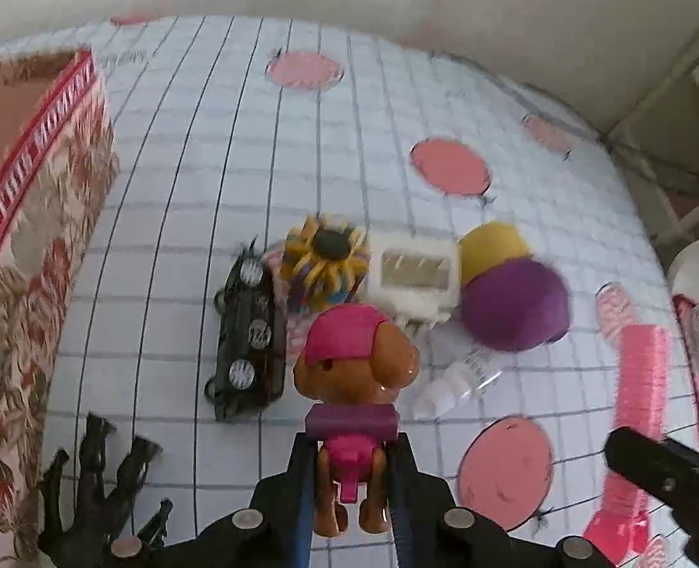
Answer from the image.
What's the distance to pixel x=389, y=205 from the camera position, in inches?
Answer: About 9.9 inches
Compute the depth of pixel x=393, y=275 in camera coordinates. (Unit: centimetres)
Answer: About 19.1 centimetres
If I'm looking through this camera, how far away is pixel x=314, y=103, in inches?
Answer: About 11.2 inches
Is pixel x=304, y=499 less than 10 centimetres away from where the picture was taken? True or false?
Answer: True
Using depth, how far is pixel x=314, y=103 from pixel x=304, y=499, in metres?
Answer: About 0.279 metres
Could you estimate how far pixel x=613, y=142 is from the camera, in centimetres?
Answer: About 46.4 centimetres
